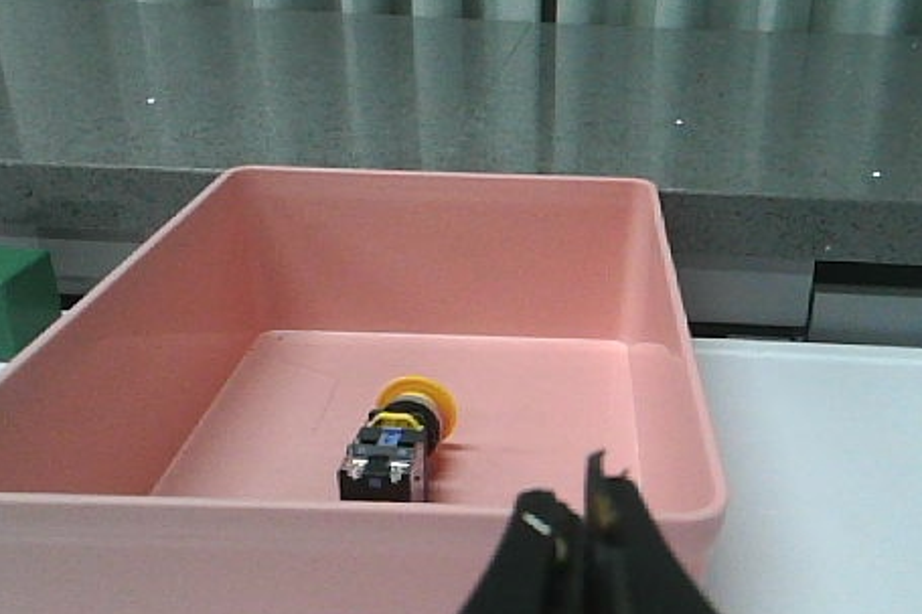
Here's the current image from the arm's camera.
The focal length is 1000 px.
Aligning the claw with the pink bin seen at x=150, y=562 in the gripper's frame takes 12 cm to the left and 10 cm down.
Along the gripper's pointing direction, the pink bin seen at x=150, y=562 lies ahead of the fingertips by 14 cm.
